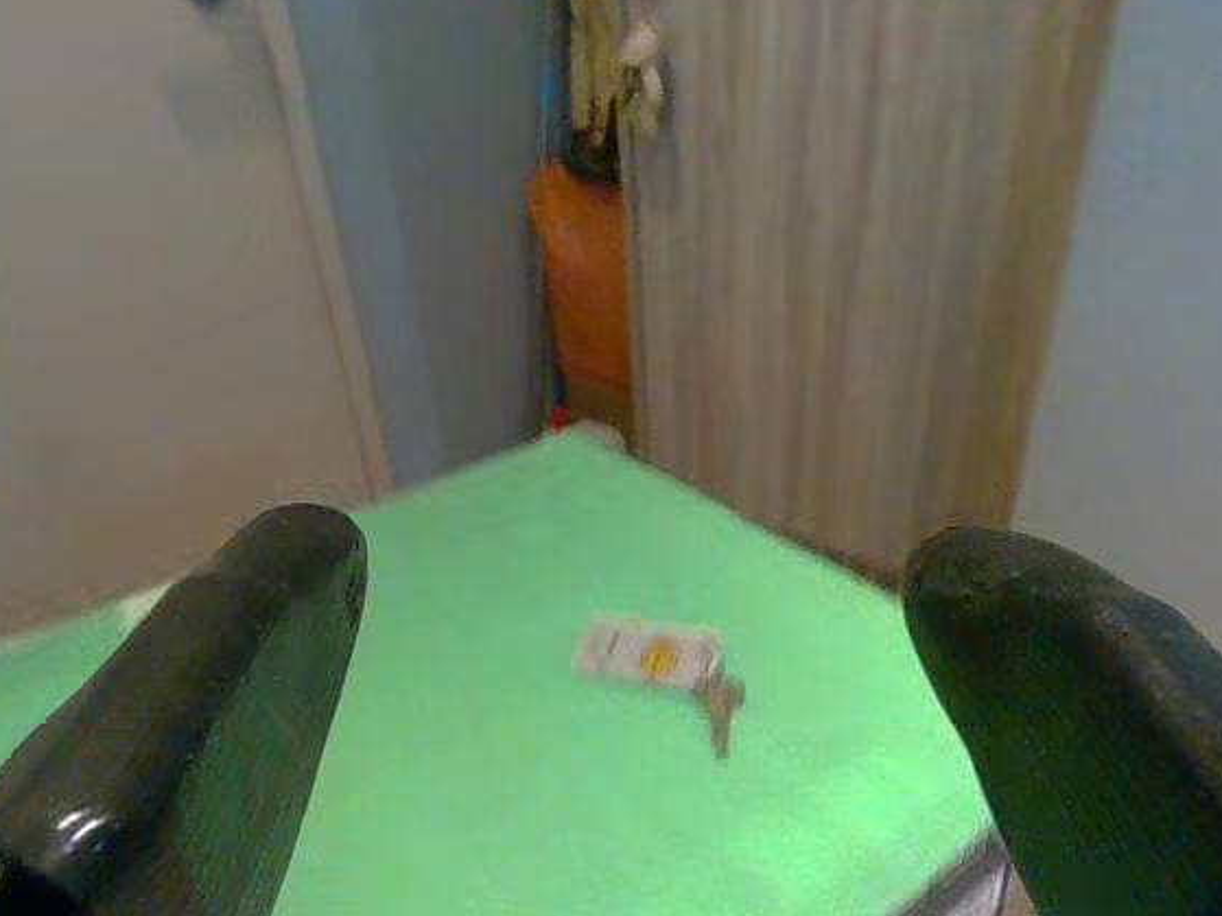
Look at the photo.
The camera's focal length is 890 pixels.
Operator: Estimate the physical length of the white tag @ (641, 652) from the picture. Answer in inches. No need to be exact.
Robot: It's 3 inches long.
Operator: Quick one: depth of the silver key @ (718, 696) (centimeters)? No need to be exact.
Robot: The depth is 47 centimeters.
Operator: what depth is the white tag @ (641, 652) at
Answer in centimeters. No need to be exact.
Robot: 51 centimeters or so.
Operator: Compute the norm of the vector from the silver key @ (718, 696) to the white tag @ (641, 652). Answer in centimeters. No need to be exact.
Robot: Around 5 centimeters.
